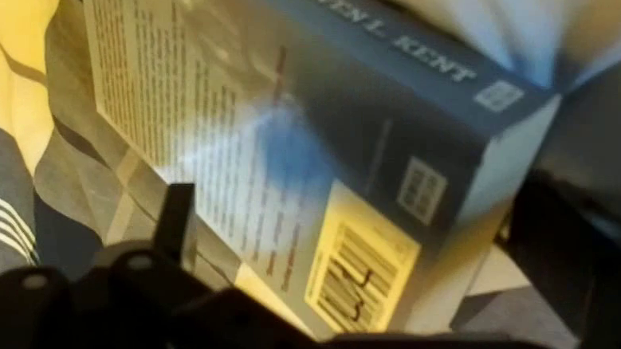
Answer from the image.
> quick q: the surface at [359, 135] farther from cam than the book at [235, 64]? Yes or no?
No.
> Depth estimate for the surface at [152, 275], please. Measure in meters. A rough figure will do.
0.11 m.
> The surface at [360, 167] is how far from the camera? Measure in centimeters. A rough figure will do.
15 cm.
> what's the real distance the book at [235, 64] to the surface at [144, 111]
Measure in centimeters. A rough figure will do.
7 cm.
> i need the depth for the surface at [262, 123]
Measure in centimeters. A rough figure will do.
17 cm.
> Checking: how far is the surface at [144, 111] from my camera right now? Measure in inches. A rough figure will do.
9 in.
